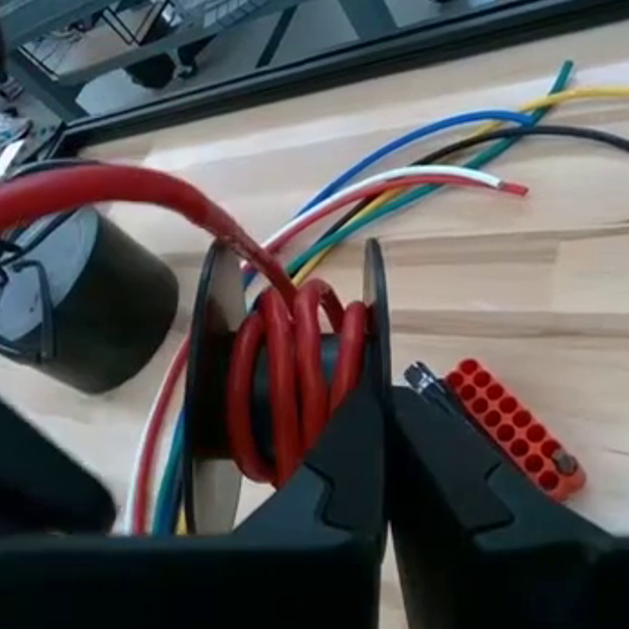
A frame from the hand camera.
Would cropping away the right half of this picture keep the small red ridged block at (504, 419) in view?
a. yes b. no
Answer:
b.
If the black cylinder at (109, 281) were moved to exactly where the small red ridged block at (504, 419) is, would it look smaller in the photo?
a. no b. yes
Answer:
a.
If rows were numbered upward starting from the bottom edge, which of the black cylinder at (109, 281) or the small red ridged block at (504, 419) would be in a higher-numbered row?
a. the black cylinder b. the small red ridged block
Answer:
a.
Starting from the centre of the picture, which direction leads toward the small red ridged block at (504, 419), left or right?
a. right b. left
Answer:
a.
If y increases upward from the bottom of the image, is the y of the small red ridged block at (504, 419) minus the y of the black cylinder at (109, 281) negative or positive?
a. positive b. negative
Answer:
b.
